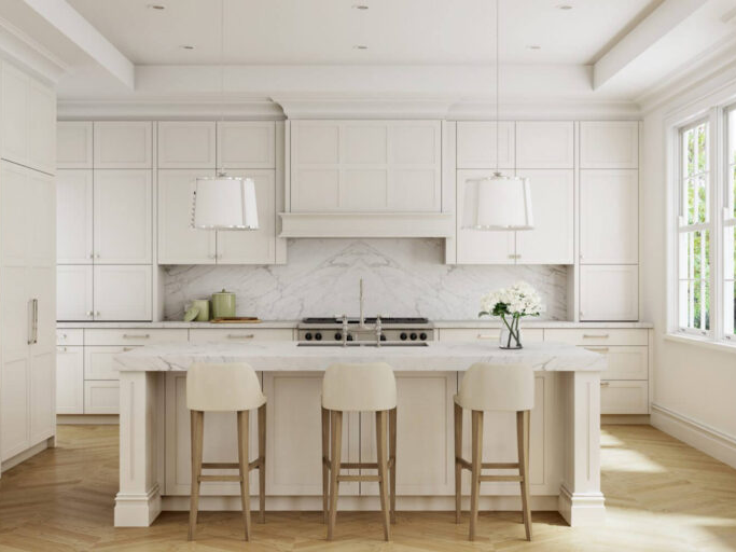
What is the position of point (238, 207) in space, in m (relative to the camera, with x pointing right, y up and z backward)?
(-0.67, 0.35, -3.63)

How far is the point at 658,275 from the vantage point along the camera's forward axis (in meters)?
6.12

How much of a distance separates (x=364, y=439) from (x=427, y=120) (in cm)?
330

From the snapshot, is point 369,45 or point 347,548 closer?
point 347,548

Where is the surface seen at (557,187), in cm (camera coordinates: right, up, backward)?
(172, 81, -642)

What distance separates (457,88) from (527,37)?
88cm

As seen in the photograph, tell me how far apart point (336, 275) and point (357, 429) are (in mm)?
2878

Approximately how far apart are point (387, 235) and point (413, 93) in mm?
1236

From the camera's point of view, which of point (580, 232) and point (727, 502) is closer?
point (727, 502)

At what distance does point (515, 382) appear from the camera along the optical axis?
3.54m

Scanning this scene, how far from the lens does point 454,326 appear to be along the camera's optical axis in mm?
6154

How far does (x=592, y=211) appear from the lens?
6430mm

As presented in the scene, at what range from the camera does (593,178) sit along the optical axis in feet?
21.1

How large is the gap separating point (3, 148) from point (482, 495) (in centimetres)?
372

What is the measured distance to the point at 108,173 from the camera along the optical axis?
635cm

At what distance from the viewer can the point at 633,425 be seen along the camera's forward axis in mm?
6290

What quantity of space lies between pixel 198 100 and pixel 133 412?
132 inches

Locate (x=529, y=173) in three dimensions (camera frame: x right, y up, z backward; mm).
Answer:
(1460, 931, -6408)

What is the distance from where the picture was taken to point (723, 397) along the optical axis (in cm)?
509

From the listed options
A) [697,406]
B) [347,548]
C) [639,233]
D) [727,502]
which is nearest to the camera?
[347,548]

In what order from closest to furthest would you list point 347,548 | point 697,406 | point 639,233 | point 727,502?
point 347,548 < point 727,502 < point 697,406 < point 639,233

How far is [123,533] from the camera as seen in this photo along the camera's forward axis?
144 inches

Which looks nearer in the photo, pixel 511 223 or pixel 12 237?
pixel 511 223
